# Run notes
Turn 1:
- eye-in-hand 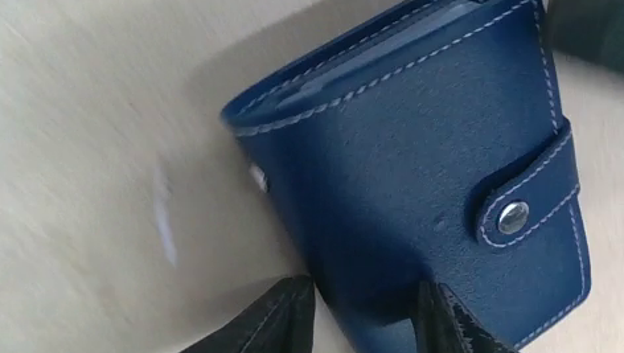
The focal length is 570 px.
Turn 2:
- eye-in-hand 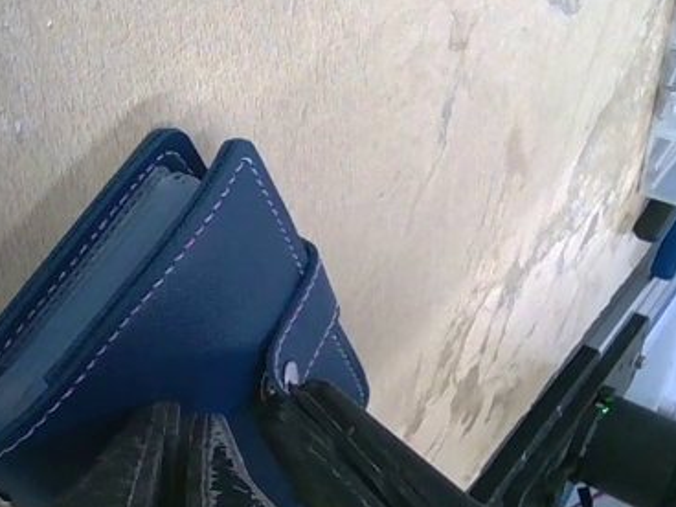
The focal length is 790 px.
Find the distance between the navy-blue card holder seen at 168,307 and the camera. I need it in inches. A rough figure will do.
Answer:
5
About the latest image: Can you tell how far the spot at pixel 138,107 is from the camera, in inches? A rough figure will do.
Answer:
6
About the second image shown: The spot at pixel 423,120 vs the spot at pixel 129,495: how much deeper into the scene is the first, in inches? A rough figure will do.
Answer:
6
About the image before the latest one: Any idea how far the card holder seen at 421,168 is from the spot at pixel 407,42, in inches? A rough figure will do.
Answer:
1
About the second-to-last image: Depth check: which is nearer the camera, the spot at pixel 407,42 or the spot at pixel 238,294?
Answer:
spot at pixel 407,42
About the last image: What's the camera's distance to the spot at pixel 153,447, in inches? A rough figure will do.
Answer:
4
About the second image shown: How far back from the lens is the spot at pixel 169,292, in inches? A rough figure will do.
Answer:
5
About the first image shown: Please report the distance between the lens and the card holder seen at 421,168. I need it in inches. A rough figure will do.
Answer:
5
